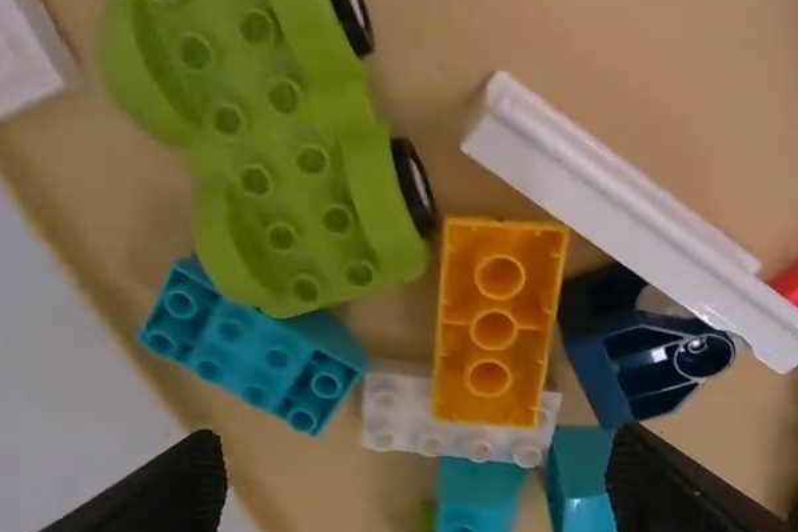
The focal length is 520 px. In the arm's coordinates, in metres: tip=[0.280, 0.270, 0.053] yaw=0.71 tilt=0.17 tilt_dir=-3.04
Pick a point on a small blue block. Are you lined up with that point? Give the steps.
Small blue block: pixel (477, 492)
Spot straight below the gripper: (444, 321)
Gap right in the image ≈ 0.011 m
Gap up in the image ≈ -0.062 m
Image right, in the arm's axes = (cos(yaw), sin(yaw)) = (cos(0.71), sin(0.71)) = (0.758, 0.652)
Image up, in the arm's axes = (-sin(yaw), cos(yaw)) = (-0.652, 0.758)
Move = gap right * image right + gap up * image up = 0.011 * (0.758, 0.652) + (-0.062) * (-0.652, 0.758) = (0.049, -0.040) m
Target = tip + move = (0.280, 0.270) + (0.049, -0.040) = (0.329, 0.230) m
Distance to move = sqrt(0.049^2 + (-0.040)^2) = 0.063 m
Lined up (within 0.02 m)? 0.063 >= 0.02, so no
